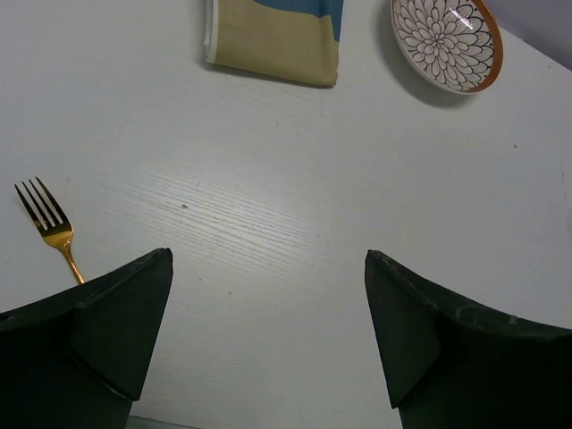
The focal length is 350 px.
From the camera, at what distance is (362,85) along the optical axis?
1.594 ft

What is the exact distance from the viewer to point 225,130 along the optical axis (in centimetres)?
40.8

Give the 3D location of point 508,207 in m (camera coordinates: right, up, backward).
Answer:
(0.350, 0.015, -0.531)

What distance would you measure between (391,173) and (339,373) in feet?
0.85

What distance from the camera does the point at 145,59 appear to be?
0.39 meters

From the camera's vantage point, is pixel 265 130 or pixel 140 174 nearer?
pixel 140 174

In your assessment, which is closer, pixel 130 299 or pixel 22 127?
pixel 130 299

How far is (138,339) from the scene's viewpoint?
0.378 ft

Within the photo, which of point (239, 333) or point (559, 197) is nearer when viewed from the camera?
point (239, 333)

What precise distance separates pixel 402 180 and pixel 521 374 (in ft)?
1.46

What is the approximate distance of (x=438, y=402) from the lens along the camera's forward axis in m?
0.08

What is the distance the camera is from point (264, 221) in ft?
1.32

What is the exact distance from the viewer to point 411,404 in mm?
95

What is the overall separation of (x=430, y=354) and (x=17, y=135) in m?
0.40

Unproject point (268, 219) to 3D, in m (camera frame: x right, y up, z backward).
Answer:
(-0.012, -0.002, -0.404)

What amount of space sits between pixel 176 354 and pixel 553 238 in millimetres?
585

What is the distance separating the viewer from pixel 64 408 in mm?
78
